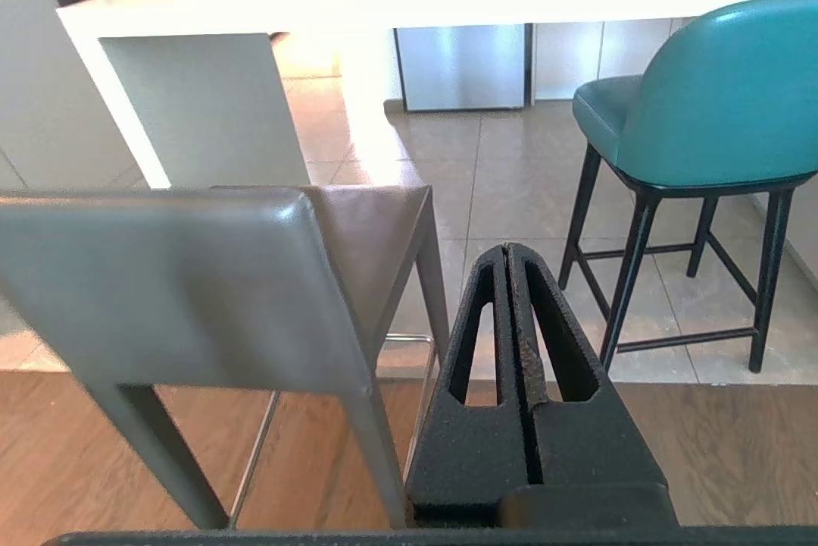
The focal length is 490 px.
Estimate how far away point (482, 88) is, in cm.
247.3
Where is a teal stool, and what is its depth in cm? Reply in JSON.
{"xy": [737, 98], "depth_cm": 70.8}
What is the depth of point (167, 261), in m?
0.449
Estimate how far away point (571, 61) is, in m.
2.462
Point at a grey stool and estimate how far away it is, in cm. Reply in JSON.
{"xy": [154, 281], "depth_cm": 46.8}
